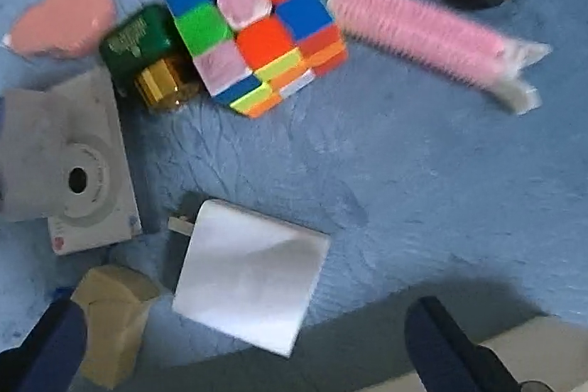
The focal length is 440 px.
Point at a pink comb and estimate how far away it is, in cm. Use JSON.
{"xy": [418, 33], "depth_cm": 16.9}
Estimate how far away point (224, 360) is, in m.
0.204
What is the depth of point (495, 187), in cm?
17.7
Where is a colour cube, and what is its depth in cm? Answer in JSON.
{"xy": [254, 22], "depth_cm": 15.2}
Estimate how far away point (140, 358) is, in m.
0.214
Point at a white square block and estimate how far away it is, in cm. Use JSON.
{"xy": [251, 274], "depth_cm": 17.5}
